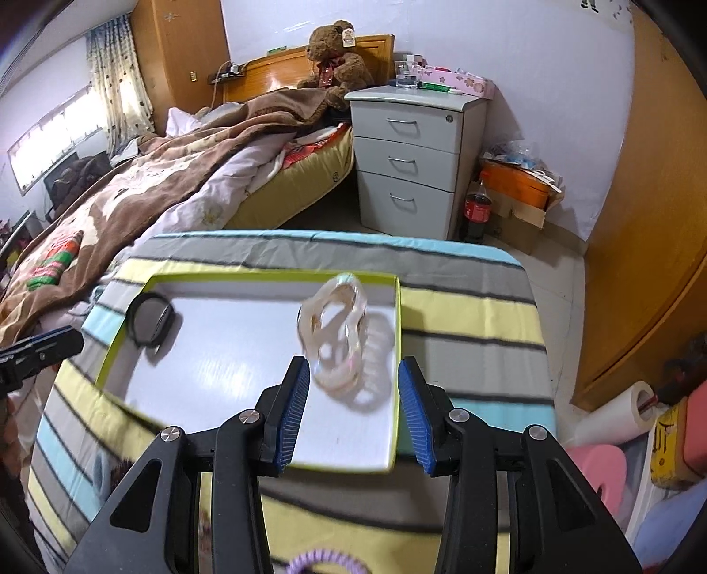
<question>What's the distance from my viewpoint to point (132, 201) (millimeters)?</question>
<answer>about 592 mm</answer>
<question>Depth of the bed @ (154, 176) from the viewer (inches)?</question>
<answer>about 31.4 in</answer>
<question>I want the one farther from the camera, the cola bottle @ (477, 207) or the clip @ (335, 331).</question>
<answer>the cola bottle</answer>
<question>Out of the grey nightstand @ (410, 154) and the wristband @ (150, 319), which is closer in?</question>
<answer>the wristband</answer>
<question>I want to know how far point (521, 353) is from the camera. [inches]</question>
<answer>about 7.8 in</answer>
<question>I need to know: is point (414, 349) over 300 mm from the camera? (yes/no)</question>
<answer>no</answer>
